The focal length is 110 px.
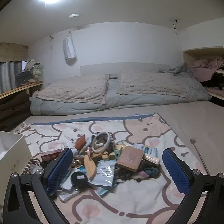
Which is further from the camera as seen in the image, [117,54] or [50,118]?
[117,54]

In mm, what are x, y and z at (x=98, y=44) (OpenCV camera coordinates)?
(-172, -797, 1079)

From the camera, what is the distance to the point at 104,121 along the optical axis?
57.5cm

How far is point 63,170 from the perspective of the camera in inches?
3.19

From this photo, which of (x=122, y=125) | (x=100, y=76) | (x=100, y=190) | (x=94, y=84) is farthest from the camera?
(x=100, y=76)

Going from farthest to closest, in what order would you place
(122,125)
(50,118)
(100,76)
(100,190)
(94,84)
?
(100,76), (94,84), (50,118), (122,125), (100,190)

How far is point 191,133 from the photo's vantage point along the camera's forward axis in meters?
0.407

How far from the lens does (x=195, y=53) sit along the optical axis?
932 millimetres

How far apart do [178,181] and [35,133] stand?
715 millimetres

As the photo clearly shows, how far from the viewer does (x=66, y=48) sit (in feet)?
3.226

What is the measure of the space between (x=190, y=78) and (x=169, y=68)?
0.327 meters

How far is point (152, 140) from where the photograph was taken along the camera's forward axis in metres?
0.409

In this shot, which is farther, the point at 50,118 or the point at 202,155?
the point at 50,118

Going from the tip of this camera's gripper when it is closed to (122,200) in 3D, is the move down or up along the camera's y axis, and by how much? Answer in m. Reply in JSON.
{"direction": "down", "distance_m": 0.168}

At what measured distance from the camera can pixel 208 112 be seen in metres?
0.576

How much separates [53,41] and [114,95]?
1.113 meters

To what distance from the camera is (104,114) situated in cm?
79.9

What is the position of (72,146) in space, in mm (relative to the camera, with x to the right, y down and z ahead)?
(-153, 128, 368)

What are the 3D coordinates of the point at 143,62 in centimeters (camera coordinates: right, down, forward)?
(38.1, -61.8, 116.9)

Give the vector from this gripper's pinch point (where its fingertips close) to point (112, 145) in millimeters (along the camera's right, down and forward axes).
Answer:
(-8, 61, 202)

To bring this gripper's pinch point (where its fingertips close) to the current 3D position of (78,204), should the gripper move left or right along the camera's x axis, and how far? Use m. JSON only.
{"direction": "left", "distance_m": 0.097}

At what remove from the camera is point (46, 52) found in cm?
105.7

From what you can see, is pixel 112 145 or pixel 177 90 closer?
pixel 112 145

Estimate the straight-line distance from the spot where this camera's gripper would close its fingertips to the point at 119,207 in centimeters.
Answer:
18.2

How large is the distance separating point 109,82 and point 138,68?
1.333 ft

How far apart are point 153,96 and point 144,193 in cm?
79.4

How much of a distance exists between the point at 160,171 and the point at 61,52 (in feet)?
4.833
